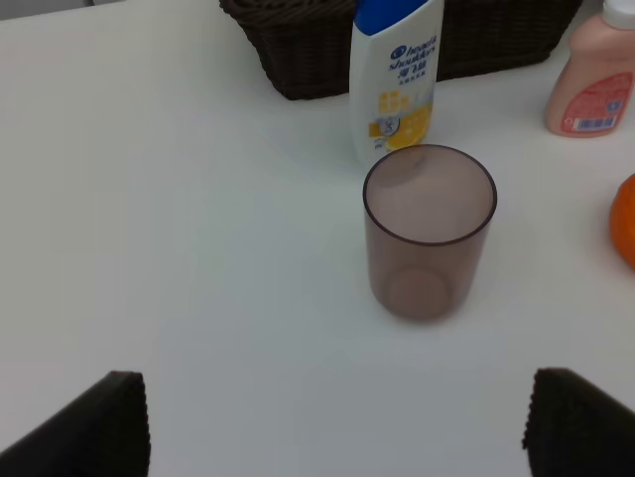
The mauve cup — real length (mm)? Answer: My estimate is 111 millimeters.
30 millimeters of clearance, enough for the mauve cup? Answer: No.
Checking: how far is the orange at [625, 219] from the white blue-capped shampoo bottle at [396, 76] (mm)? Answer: 172 millimeters or so.
